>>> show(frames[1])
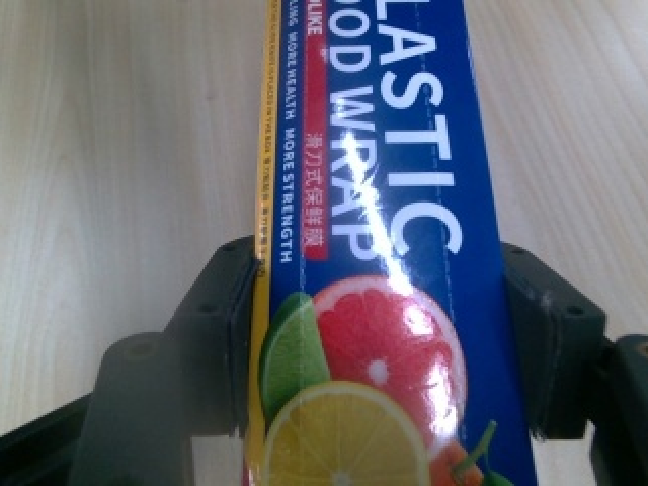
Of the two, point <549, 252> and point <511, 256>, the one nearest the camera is point <511, 256>.
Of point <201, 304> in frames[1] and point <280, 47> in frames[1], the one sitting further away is point <280, 47> in frames[1].
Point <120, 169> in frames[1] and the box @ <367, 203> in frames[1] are 18.4 cm apart.
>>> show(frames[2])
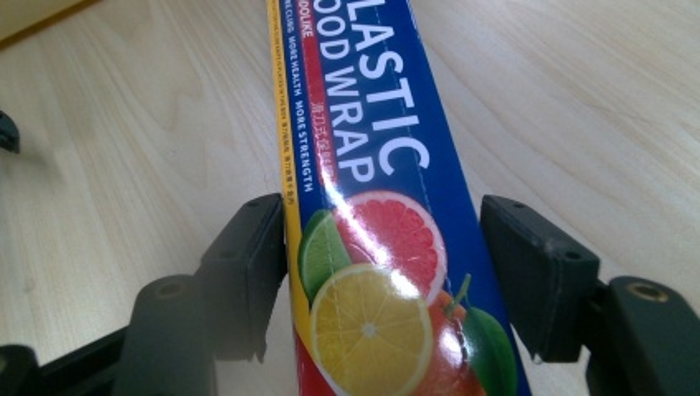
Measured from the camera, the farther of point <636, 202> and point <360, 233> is point <636, 202>.
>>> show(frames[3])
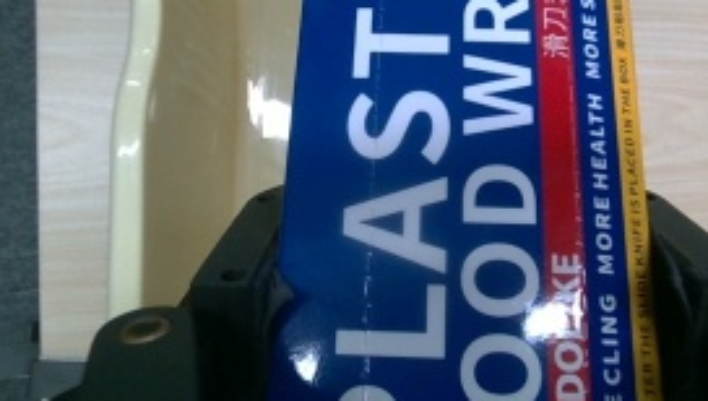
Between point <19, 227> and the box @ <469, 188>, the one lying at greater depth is point <19, 227>.
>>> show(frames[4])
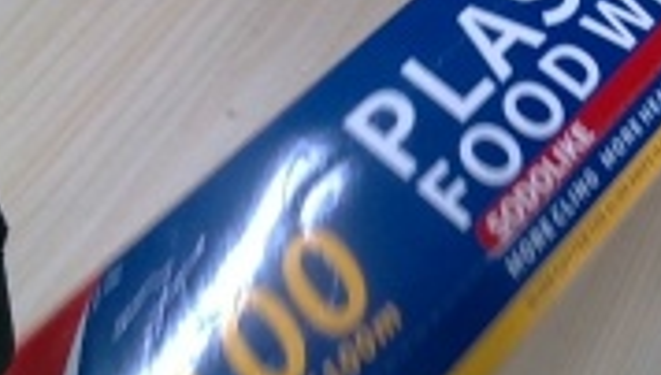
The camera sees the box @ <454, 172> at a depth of 13.7 cm.
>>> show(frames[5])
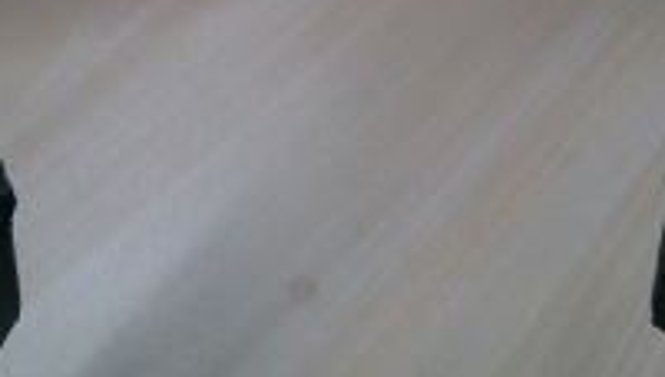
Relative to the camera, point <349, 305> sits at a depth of 16.2 cm.
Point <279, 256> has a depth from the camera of 16.3 cm.
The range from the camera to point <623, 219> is 19.0 cm.
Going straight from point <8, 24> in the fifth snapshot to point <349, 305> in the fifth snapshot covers 10.7 cm.
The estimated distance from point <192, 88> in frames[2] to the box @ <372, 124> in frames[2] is 13.6 cm.
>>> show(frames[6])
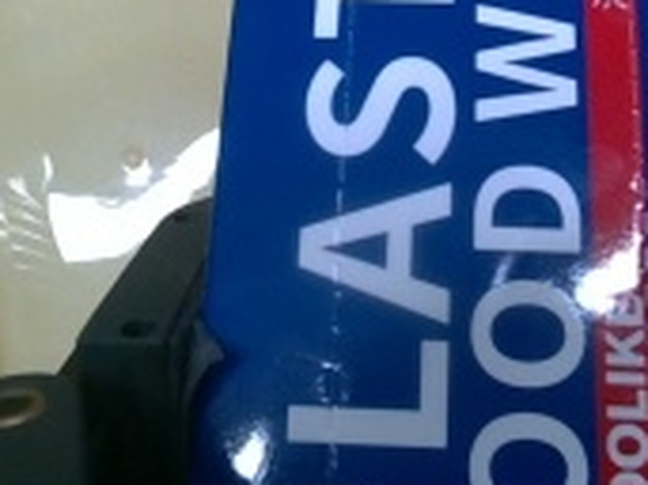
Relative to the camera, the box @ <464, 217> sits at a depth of 8.3 cm.
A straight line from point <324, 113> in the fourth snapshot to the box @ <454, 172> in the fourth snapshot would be 2.4 cm long.
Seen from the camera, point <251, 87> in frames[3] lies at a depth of 32.8 cm.
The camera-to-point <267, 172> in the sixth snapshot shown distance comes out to 8.6 cm.
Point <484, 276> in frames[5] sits 17.3 cm from the camera.
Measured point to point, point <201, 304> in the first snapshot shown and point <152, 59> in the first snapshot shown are 22.7 cm apart.
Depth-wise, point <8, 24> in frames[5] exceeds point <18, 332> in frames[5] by 2.6 cm.
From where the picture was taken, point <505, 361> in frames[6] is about 8.0 cm away.
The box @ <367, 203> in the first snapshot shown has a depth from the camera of 8.1 cm.
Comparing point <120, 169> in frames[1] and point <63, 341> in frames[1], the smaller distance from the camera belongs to point <63, 341> in frames[1].
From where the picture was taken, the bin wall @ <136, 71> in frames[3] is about 18.7 cm away.
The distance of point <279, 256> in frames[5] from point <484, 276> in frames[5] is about 4.9 cm.
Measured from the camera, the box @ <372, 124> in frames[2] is 9.7 cm away.
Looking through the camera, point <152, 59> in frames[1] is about 25.1 cm away.
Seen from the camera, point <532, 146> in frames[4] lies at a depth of 14.0 cm.
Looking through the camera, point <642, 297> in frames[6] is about 8.0 cm away.
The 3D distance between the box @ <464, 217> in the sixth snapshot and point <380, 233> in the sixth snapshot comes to 0.9 cm.
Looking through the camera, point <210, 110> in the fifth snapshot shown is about 17.3 cm away.
